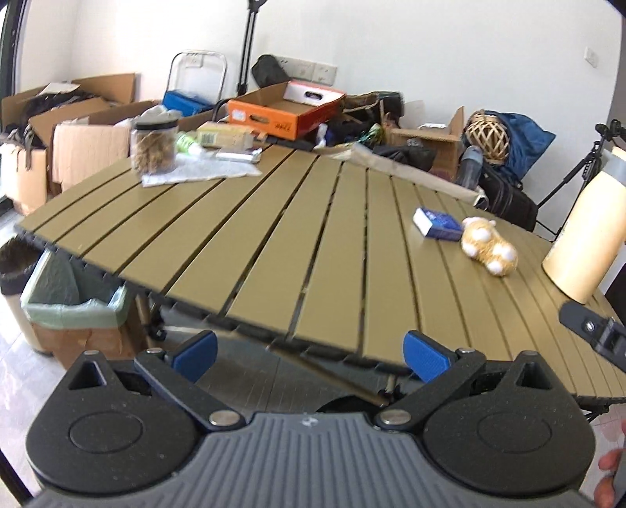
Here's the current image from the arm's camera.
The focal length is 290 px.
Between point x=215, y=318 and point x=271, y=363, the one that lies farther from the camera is point x=271, y=363.
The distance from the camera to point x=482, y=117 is 36.0 inches.
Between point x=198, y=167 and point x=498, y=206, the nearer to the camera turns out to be point x=198, y=167.
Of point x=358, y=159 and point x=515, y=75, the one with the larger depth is point x=515, y=75.
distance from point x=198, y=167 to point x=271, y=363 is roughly 21.4 inches
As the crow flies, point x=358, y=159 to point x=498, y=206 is 15.6 inches.
